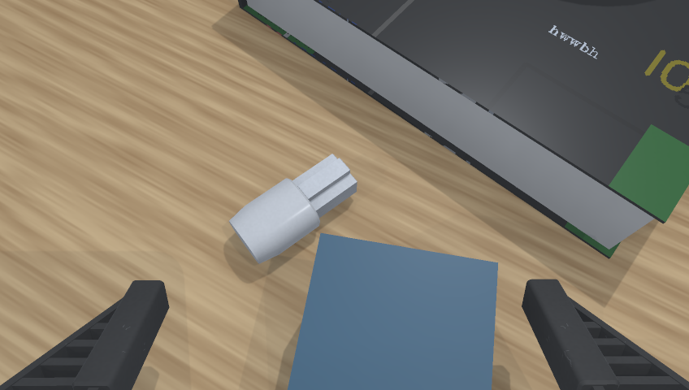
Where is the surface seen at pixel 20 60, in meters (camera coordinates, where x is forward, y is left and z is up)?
(0.175, 0.112, 0.046)

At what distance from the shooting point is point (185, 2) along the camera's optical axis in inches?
7.31

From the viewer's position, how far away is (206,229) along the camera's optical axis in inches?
5.85

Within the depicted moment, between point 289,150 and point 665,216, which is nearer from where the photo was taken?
point 665,216

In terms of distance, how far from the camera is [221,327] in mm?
137

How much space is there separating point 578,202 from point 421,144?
49 millimetres

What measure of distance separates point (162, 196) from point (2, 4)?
10.4 cm

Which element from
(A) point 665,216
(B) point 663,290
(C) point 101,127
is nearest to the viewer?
(A) point 665,216

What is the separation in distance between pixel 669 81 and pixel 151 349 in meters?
0.156

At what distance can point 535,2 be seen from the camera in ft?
0.484

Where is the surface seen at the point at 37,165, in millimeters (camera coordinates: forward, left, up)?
(158, 95, 9)

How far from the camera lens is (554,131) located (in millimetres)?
129

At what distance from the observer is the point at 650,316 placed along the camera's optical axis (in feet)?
0.452

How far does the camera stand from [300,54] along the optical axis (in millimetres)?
176

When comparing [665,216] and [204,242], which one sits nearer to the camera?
[665,216]

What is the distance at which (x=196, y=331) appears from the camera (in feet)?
0.447

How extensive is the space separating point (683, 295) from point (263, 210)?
118 millimetres
